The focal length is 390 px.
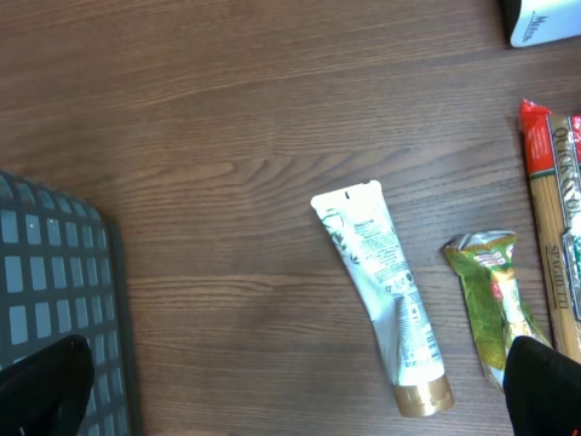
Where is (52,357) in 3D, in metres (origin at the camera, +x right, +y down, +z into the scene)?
(-0.049, 0.029, 0.081)

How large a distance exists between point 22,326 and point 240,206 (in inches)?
8.73

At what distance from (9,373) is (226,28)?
1.496 ft

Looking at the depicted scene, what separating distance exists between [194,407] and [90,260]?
0.188 meters

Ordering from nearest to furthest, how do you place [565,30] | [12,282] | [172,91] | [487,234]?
1. [12,282]
2. [487,234]
3. [565,30]
4. [172,91]

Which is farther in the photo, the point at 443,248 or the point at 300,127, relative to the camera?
the point at 300,127

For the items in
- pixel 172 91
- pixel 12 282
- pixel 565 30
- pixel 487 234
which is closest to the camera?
pixel 12 282

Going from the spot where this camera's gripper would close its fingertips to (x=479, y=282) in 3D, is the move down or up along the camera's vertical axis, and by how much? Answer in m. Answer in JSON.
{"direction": "down", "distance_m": 0.022}

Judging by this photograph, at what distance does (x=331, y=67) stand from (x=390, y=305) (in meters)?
0.256

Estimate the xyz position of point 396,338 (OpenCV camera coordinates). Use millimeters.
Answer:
(91, 104, 337)

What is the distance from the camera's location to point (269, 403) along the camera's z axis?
398 millimetres

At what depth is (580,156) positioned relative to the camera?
32.6cm

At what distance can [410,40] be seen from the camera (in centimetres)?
40.7

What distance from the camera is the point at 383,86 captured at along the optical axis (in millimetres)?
408

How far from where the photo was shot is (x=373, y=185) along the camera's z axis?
1.276ft

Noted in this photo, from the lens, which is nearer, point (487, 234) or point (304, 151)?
point (487, 234)

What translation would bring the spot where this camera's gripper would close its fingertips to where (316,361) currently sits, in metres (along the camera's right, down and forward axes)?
(0.027, 0.110, 0.298)

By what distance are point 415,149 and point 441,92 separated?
0.208 ft

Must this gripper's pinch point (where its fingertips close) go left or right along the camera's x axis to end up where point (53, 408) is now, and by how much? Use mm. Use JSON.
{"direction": "left", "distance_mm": 49}

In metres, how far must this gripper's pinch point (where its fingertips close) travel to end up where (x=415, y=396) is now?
0.277

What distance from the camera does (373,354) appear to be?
15.03 inches

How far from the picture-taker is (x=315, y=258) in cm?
40.4

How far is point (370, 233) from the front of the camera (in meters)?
0.360

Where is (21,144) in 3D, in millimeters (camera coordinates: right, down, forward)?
(-345, -94, 500)

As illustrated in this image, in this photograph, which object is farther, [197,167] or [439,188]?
[197,167]

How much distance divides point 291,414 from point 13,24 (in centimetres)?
60.5

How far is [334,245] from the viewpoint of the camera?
40.1 centimetres
